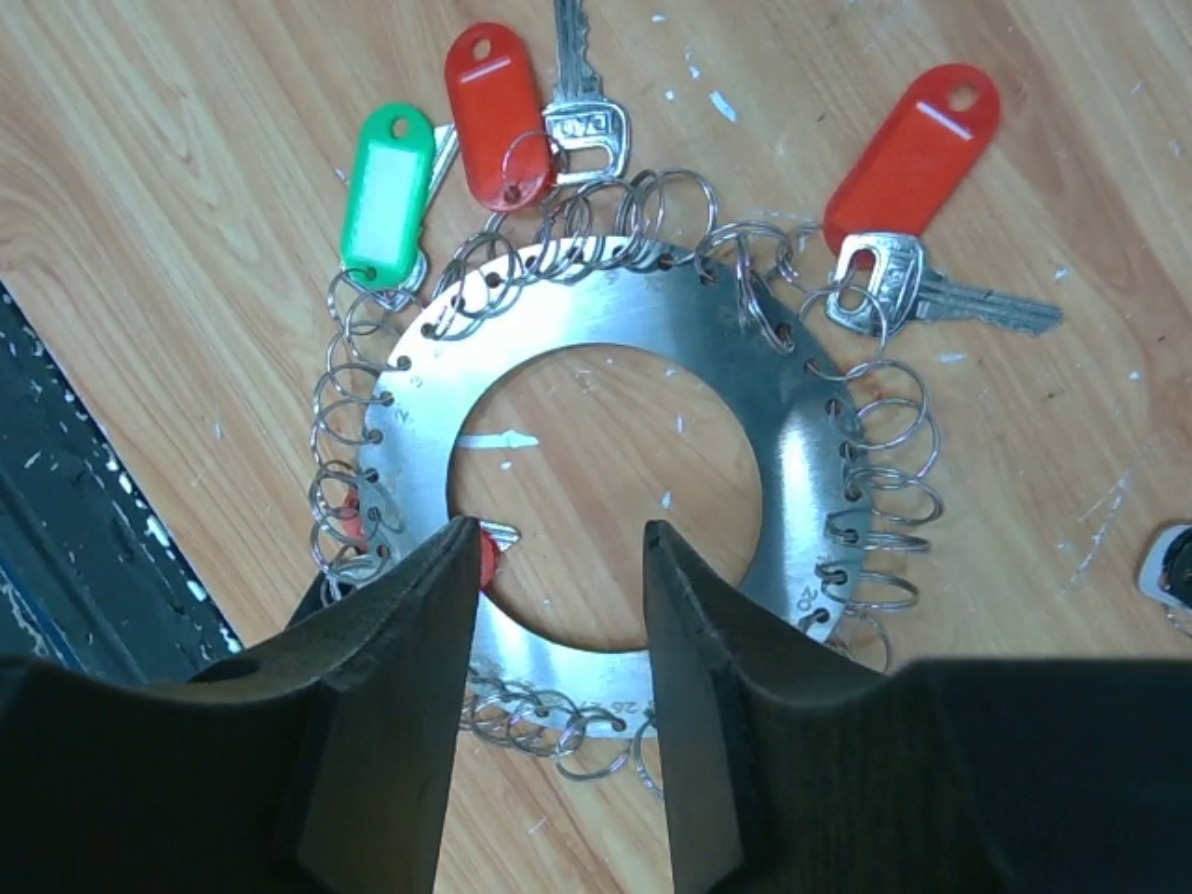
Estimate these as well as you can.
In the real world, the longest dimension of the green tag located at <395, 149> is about 1.9 inches.
